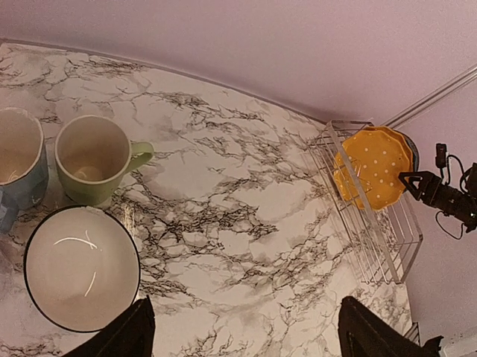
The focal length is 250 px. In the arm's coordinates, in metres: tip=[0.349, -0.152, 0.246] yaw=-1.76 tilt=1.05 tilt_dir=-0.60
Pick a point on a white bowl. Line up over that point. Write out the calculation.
White bowl: at (82, 265)
Spot straight below the gripper: (136, 304)
Offset right in the picture ≈ -0.072 m
Offset up in the picture ≈ 0.032 m
Picture right, in the arm's axes = (cos(yaw), sin(yaw)) = (cos(-1.76), sin(-1.76)) = (-0.188, -0.982)
Picture up, in the arm's axes = (-sin(yaw), cos(yaw)) = (0.982, -0.188)
Move = offset right × picture right + offset up × picture up = -0.072 × (-0.188, -0.982) + 0.032 × (0.982, -0.188) = (0.045, 0.065) m
New position = tip + move = (0.349, -0.152) + (0.045, 0.065) = (0.394, -0.087) m
Length of the move = √(0.045² + 0.065²) = 0.079 m
Lined up already (within 0.02 m)? 0.079 ≥ 0.02, so no
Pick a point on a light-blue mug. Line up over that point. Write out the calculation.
Light-blue mug: at (24, 165)
Spot straight below the gripper: (136, 304)
Offset right in the picture ≈ -0.178 m
Offset up in the picture ≈ 0.134 m
Picture right, in the arm's axes = (cos(yaw), sin(yaw)) = (cos(-1.76), sin(-1.76)) = (-0.188, -0.982)
Picture up, in the arm's axes = (-sin(yaw), cos(yaw)) = (0.982, -0.188)
Move = offset right × picture right + offset up × picture up = -0.178 × (-0.188, -0.982) + 0.134 × (0.982, -0.188) = (0.165, 0.150) m
New position = tip + move = (0.349, -0.152) + (0.165, 0.150) = (0.514, -0.002) m
Length of the move = √(0.165² + 0.150²) = 0.223 m
Lined up already (within 0.02 m)? 0.223 ≥ 0.02, so no
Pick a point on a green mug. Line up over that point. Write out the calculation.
Green mug: at (95, 154)
Spot straight below the gripper: (136, 304)
Offset right in the picture ≈ -0.088 m
Offset up in the picture ≈ 0.166 m
Picture right, in the arm's axes = (cos(yaw), sin(yaw)) = (cos(-1.76), sin(-1.76)) = (-0.188, -0.982)
Picture up, in the arm's axes = (-sin(yaw), cos(yaw)) = (0.982, -0.188)
Move = offset right × picture right + offset up × picture up = -0.088 × (-0.188, -0.982) + 0.166 × (0.982, -0.188) = (0.180, 0.055) m
New position = tip + move = (0.349, -0.152) + (0.180, 0.055) = (0.529, -0.097) m
Length of the move = √(0.180² + 0.055²) = 0.188 m
Lined up already (within 0.02 m)? 0.188 ≥ 0.02, so no
